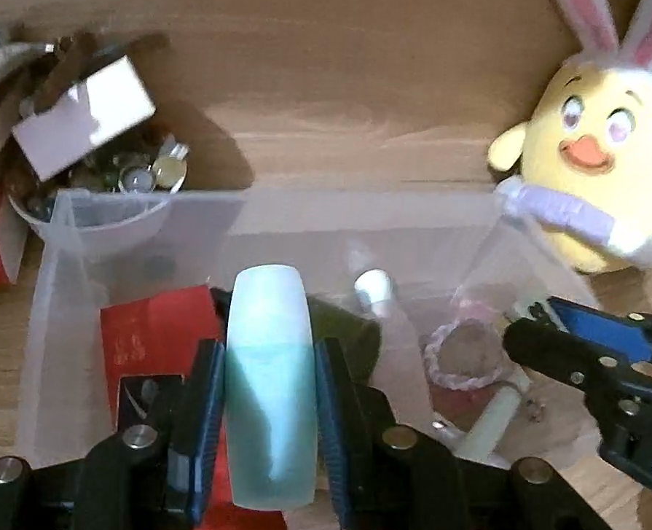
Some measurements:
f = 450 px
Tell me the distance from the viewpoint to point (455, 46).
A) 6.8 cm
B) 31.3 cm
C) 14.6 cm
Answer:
B)
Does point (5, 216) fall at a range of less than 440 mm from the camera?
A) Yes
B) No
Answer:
A)
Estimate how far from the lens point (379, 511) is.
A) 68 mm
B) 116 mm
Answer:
A)
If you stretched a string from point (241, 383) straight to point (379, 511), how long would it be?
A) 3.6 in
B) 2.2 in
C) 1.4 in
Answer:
B)
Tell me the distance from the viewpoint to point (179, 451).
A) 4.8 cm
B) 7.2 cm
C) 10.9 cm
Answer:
B)
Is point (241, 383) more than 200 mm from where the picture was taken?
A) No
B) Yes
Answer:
A)
